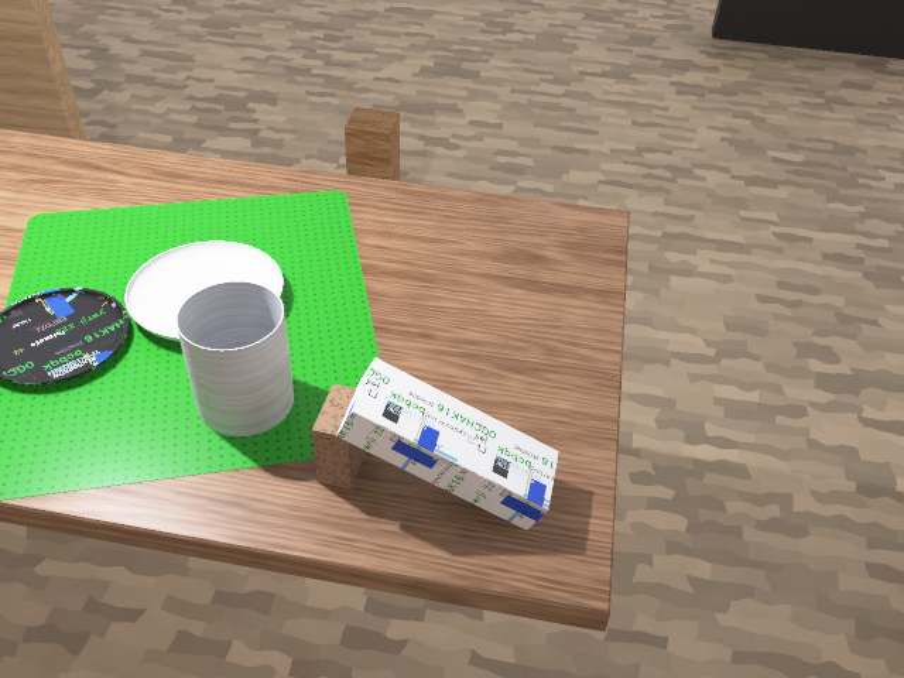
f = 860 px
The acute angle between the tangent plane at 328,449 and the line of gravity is 0 degrees.
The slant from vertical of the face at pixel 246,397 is 1 degree.
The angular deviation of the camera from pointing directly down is 47 degrees.
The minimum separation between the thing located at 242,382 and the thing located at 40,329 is 98 mm.
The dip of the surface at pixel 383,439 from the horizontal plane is 90 degrees.
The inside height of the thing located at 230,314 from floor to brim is 105 mm.
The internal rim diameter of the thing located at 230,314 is 88 mm.
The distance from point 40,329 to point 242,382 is 276 mm.
